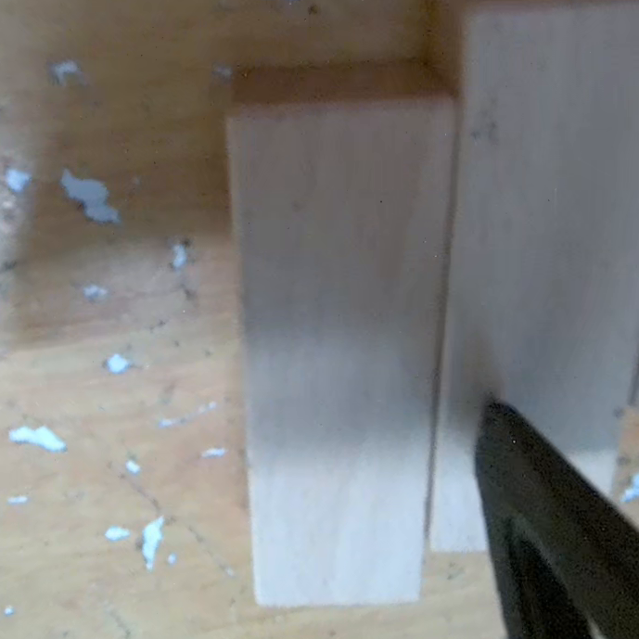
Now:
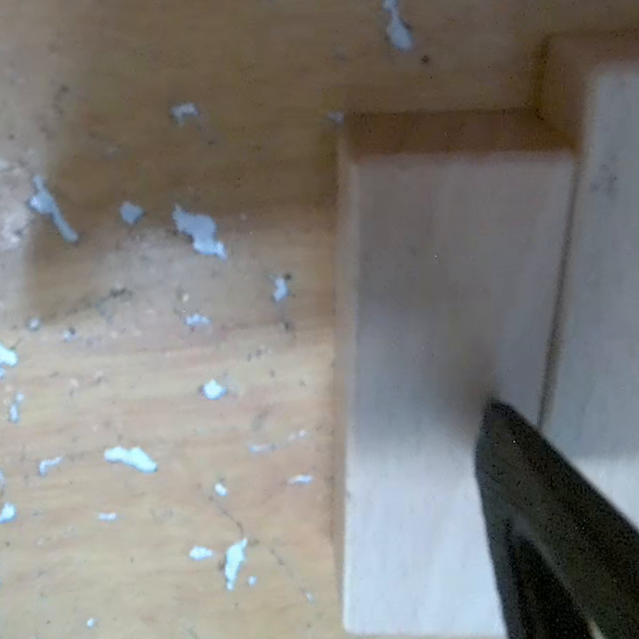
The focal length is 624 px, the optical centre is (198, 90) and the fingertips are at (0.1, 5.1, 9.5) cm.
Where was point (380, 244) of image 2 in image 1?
[263, 200]
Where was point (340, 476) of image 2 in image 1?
[246, 446]
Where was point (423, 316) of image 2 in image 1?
[311, 275]
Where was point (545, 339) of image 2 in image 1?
[435, 293]
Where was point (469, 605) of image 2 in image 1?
[380, 571]
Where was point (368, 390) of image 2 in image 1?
[261, 355]
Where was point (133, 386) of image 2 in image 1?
[34, 362]
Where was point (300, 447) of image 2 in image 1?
[211, 419]
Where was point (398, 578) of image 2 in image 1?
[306, 547]
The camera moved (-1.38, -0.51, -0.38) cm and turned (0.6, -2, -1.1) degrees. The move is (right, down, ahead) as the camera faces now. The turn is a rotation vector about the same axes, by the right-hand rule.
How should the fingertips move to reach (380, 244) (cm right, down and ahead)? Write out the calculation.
In image 1: (263, 200)
Lens distortion: small
Without the rotation = (263, 200) rotated by (-0.6, 2, 1.1) degrees = (283, 209)
Shift in x = 283 - 380 = -97 px
Pixels from centre = 283 - 198 = 85 px
Depth = (focal length * move right - pixels from centre * move ahead) / shift = (624 * (-1.38) - 85 * (-0.38)) / (-97) = (-861.12 - (-32.3)) / (-97) = -828.82 / (-97) = 8.5 cm
Right of the camera = (x - centre x) * depth / focal length = (380 - 198) * 8.5 / 624 = 2.5 cm
Down from the camera = (y - centre y) * depth / focal length = (244 - 90) * 8.5 / 624 = 2.1 cm
From the fingertips = (right, down, depth) - fingertips = (2.5, 2.1, 8.5) - (0.1, 5.1, 9.5) = (2.4, -3.0, -1.0) cm
Between the fingers? no
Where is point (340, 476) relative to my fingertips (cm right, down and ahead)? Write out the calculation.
In image 1: (246, 446)
Lens distortion: small
Without the rotation = (246, 446) rotated by (-0.6, 2, 1.1) degrees = (261, 457)
Shift in x = 261 - 340 = -79 px
Pixels from centre = 261 - 198 = 63 px
Depth = (focal length * move right - pixels from centre * move ahead) / shift = (624 * (-1.38) - 63 * (-0.38)) / (-79) = (-861.12 - (-23.94)) / (-79) = -837.18 / (-79) = 10.6 cm
Right of the camera ~ 2.4 cm
Down from the camera ~ 6.1 cm
From the fingertips = (right, down, depth) - fingertips = (2.4, 6.1, 10.6) - (0.1, 5.1, 9.5) = (2.3, 1.0, 1.1) cm
Between the fingers? maybe
